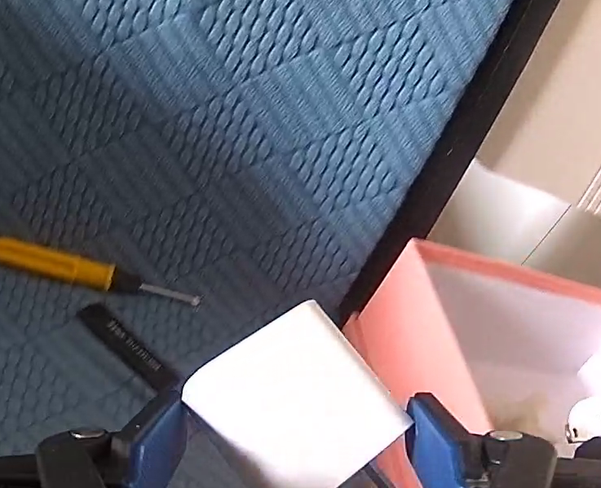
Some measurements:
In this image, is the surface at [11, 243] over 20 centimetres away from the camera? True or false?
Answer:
true
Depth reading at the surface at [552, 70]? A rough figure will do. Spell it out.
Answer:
forty-two centimetres
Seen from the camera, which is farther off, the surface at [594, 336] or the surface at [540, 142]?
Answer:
the surface at [594, 336]
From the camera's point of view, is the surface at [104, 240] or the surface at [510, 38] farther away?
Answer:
the surface at [104, 240]
